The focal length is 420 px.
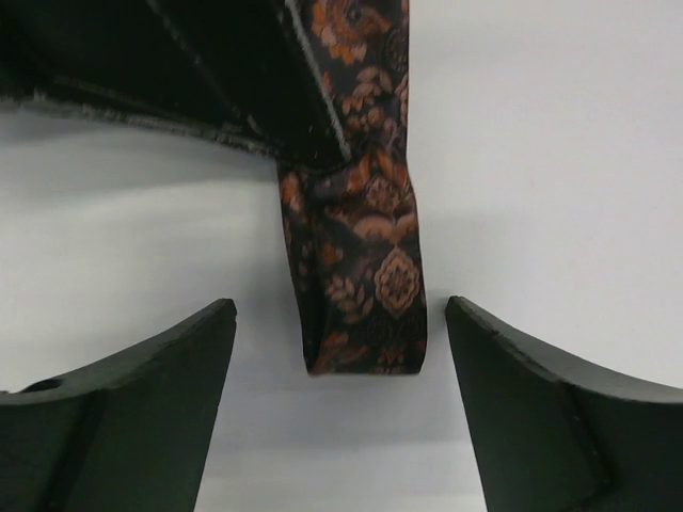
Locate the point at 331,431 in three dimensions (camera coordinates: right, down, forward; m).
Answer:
(-0.006, 0.069, 0.167)

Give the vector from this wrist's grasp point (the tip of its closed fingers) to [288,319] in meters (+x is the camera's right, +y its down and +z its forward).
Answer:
(-0.019, 0.005, 0.006)

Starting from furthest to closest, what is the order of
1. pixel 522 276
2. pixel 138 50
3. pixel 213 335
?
pixel 522 276 > pixel 213 335 > pixel 138 50

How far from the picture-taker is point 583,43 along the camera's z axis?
128 mm

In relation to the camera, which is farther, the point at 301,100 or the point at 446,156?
the point at 446,156

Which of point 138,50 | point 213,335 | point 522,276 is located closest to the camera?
point 138,50

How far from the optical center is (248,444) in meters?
0.170

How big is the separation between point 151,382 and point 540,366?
0.082 meters

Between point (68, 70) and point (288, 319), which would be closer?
point (68, 70)

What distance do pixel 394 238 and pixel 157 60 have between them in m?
0.082

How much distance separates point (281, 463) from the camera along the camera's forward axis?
172 mm

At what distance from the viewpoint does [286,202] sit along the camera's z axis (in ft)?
0.460

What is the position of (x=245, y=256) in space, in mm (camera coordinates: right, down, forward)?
(-35, -1, 149)

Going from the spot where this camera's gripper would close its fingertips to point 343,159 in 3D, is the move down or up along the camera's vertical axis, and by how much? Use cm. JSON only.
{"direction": "up", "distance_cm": 4.9}

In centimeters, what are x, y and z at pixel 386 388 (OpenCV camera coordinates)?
(1.6, 5.0, 16.2)

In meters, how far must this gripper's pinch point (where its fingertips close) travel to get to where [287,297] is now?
0.020

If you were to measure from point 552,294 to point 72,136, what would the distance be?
17.6 centimetres

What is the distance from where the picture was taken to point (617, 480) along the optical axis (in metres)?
0.062

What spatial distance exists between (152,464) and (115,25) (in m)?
0.092

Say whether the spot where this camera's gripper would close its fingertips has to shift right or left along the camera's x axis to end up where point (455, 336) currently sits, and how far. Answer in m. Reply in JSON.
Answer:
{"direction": "right", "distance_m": 0.040}

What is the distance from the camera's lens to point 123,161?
0.464ft

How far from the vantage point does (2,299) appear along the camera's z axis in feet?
0.516

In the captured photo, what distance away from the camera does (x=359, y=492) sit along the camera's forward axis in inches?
6.88

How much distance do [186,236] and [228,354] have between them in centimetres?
4.4

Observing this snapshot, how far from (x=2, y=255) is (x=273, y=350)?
4.17 inches

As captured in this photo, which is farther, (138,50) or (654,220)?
(654,220)

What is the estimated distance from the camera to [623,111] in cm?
13.2
